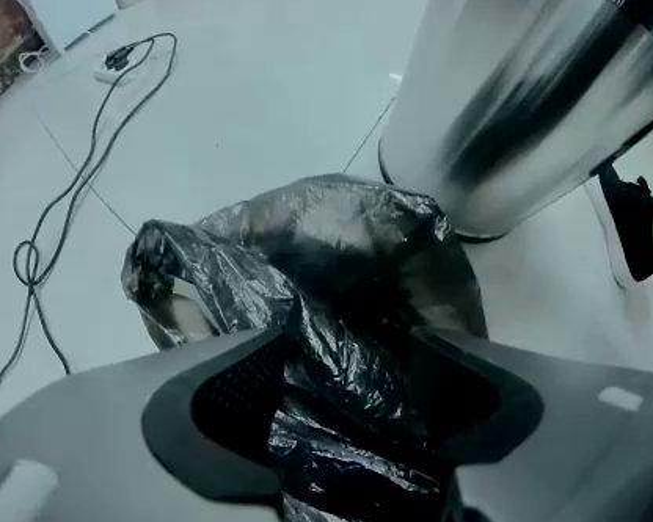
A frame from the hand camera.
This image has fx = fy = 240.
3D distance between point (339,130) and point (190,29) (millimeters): 570
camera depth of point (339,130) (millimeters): 320
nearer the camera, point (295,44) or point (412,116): point (412,116)
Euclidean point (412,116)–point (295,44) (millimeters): 398
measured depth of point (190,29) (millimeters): 398
